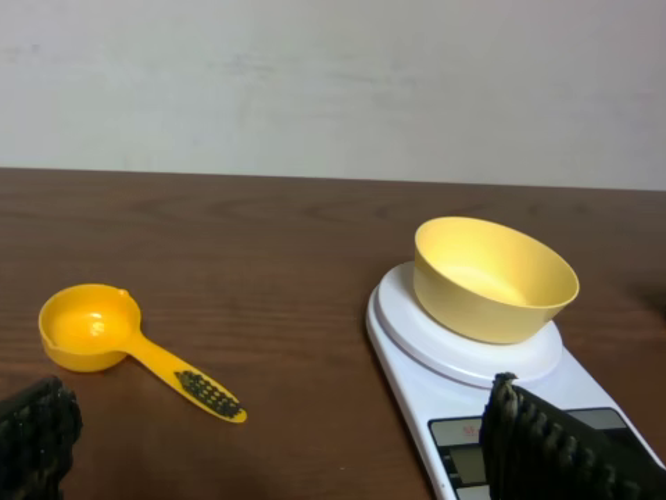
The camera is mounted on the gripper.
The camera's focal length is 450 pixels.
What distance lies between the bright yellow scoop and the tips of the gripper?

268 mm

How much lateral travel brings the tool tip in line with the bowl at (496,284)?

right: 177 mm

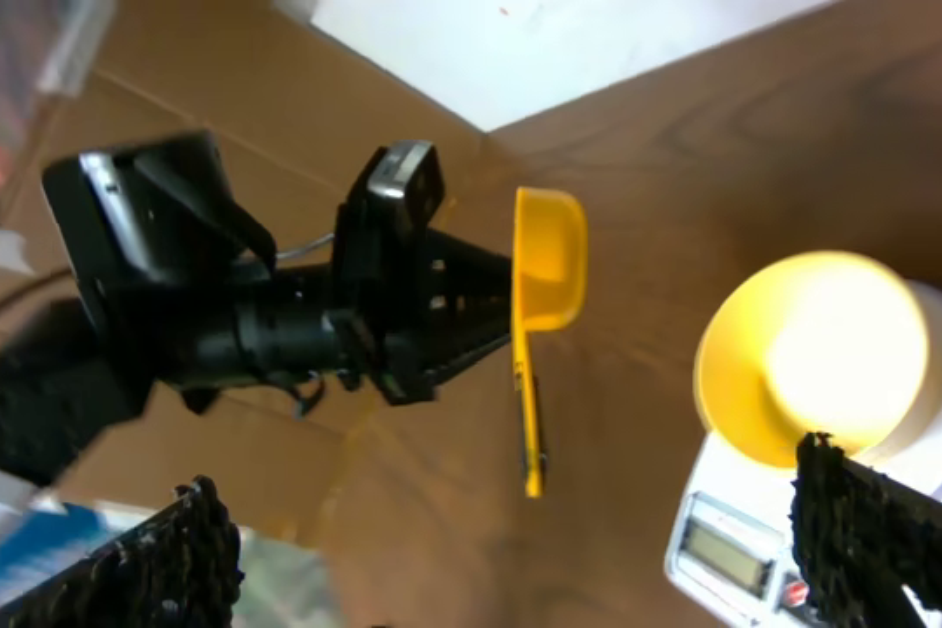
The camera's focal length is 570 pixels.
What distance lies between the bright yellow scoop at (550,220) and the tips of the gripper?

151 mm

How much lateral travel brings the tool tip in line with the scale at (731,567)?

right: 146 mm

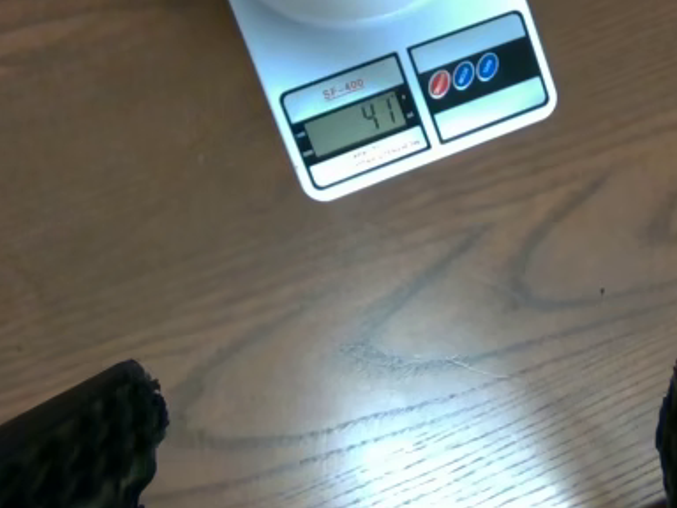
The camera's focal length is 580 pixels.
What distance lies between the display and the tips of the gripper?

230 mm

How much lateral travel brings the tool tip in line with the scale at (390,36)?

left: 14 mm

